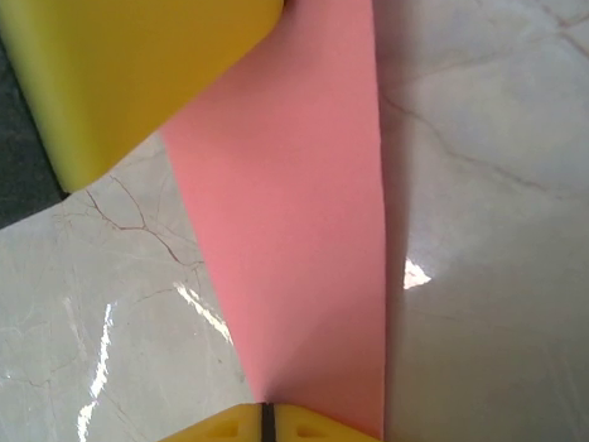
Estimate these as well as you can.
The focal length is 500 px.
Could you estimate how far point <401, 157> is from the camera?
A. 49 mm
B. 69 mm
B. 69 mm
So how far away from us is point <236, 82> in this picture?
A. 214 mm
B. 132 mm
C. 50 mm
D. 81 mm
D. 81 mm
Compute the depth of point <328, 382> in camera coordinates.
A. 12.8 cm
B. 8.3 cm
B. 8.3 cm
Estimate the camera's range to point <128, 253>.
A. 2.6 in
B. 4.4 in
B. 4.4 in
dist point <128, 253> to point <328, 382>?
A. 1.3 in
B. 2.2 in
B. 2.2 in
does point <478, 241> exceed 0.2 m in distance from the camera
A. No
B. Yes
A. No
